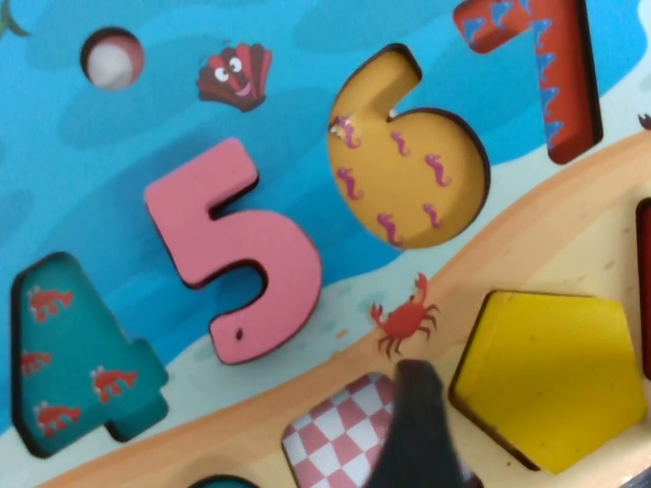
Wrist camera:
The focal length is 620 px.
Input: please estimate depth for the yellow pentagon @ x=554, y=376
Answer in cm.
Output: 11.9 cm
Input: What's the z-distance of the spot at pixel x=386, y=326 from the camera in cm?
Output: 12.1 cm
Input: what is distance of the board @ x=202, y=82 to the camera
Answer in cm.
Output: 12.1 cm
